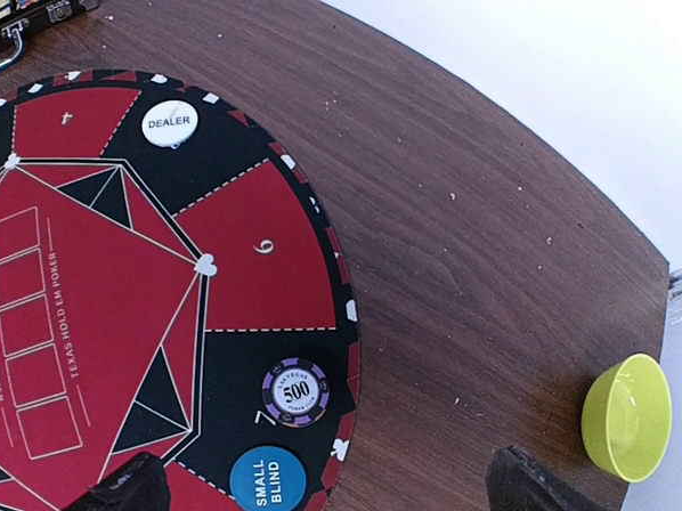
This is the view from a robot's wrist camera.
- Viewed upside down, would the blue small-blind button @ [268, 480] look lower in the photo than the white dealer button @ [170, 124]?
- No.
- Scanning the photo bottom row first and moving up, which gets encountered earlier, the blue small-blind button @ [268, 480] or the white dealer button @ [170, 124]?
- The blue small-blind button.
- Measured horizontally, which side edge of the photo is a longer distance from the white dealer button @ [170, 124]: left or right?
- Right.
